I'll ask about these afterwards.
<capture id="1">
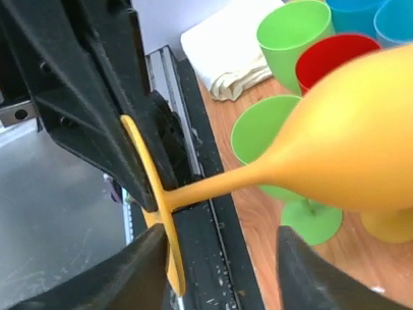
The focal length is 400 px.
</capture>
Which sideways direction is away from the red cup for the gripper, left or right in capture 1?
left
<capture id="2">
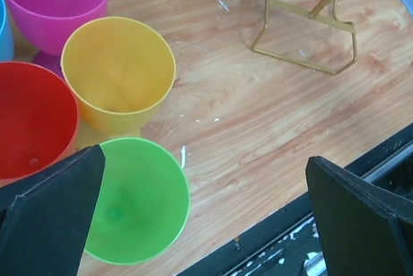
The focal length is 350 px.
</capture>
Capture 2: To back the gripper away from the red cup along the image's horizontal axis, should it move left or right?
right
